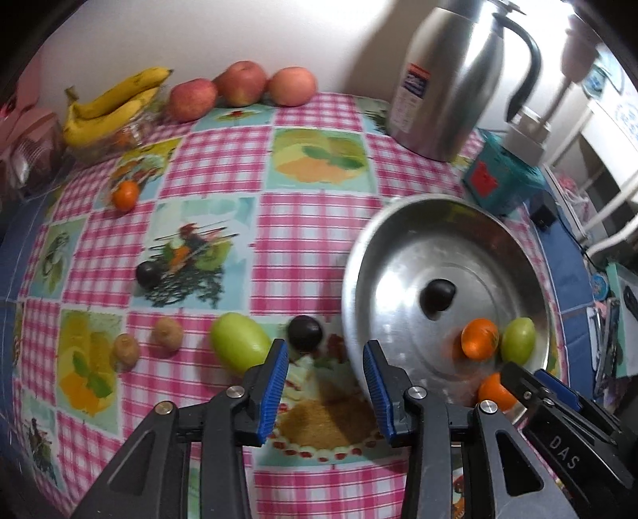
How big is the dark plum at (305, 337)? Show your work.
True size ≈ 2.8 cm
Edge pixels: (305, 315), (305, 353)
Size in the image = 353 - 315 = 38 px
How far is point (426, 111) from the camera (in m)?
0.23
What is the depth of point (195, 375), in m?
0.16
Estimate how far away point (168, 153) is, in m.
0.24
